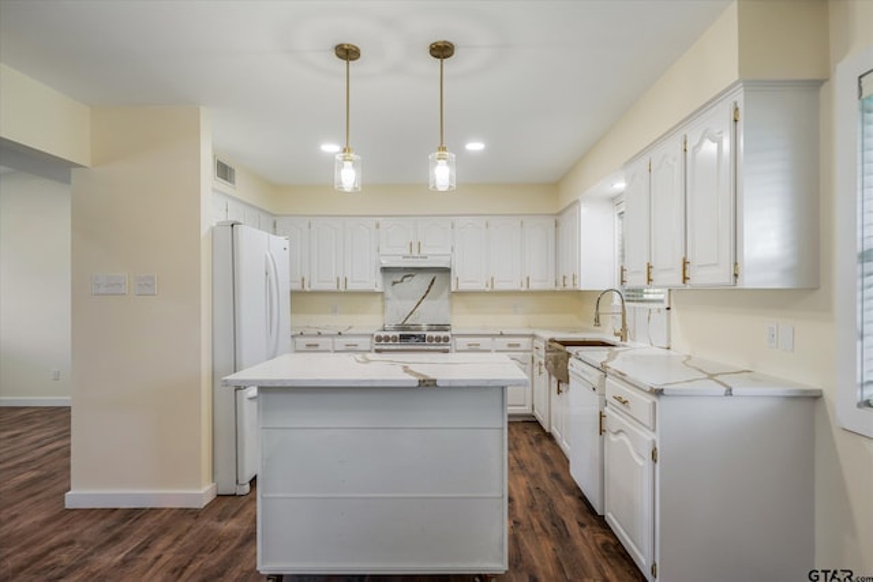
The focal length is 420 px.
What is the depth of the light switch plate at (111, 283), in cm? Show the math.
Edge pixels: (92, 284), (127, 284)
Real size ≈ 23.2 cm
Size in the image = 127 − 92 = 35 px
Depth = focal length × real size / size in the image = 420 × 23.2 / 35 = 278.4 cm
